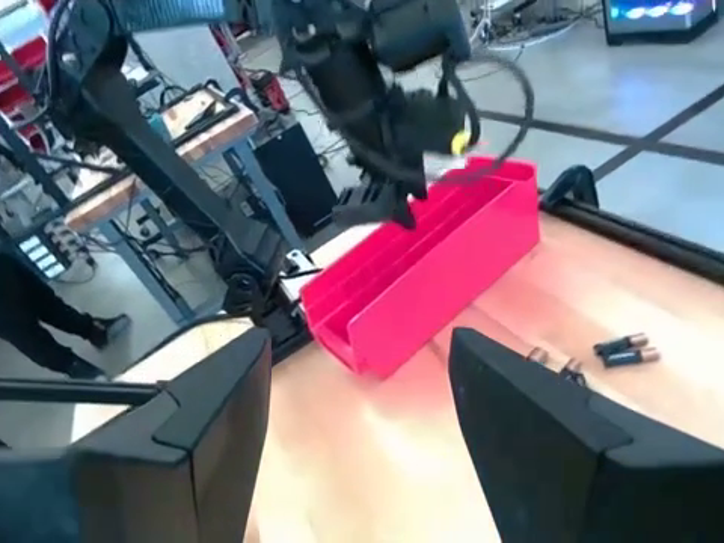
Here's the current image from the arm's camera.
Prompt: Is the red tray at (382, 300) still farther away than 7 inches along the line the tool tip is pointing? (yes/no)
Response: yes

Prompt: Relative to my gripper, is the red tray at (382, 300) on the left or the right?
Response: right

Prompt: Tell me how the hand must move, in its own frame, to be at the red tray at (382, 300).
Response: right by 2.1 inches, then down by 5.7 inches, then forward by 13.9 inches

